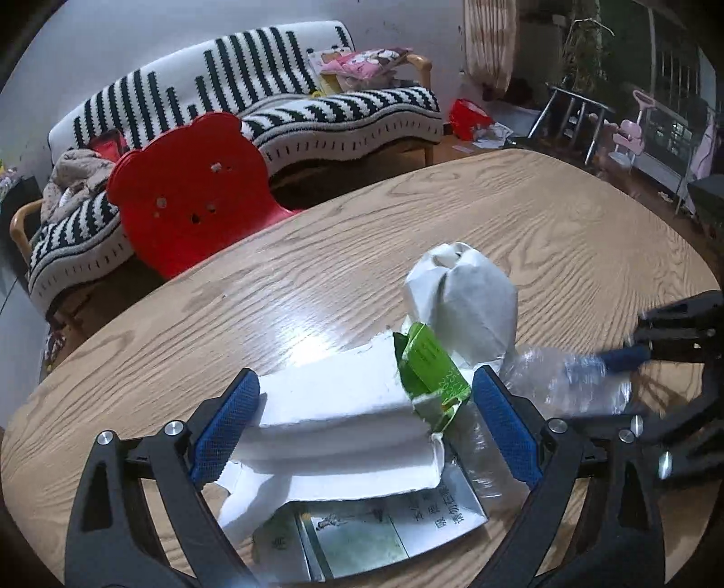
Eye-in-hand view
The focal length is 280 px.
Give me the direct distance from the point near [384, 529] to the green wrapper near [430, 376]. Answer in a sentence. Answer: The Euclidean distance from the point near [384, 529] to the green wrapper near [430, 376] measures 69 mm.
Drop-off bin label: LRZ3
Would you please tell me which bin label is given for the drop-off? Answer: The drop-off bin label is LRZ3.
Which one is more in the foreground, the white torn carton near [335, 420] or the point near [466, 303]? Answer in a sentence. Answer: For the white torn carton near [335, 420] versus the point near [466, 303], closer to the camera is the white torn carton.
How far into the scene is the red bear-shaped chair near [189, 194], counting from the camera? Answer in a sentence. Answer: The z-distance from the camera to the red bear-shaped chair near [189, 194] is 451 mm.
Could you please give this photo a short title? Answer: Gripper over a cluttered table
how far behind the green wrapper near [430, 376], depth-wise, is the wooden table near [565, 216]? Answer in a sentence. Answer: The depth gap between the green wrapper near [430, 376] and the farther wooden table near [565, 216] is 170 mm.
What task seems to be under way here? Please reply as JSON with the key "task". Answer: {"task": "picking up or clearing waste packaging from a table"}
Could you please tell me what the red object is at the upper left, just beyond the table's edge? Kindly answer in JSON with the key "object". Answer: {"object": "chair"}
